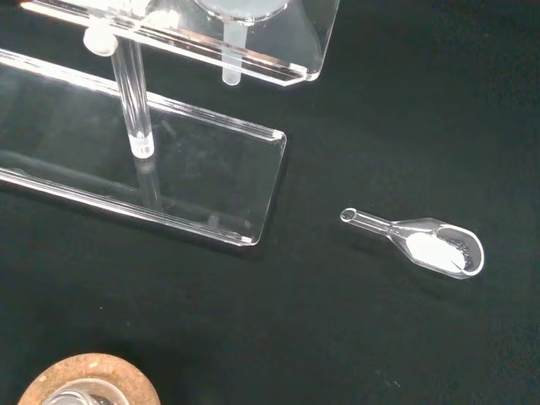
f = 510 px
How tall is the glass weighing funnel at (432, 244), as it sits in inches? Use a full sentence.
The glass weighing funnel at (432, 244) rises 0.9 in from the table.
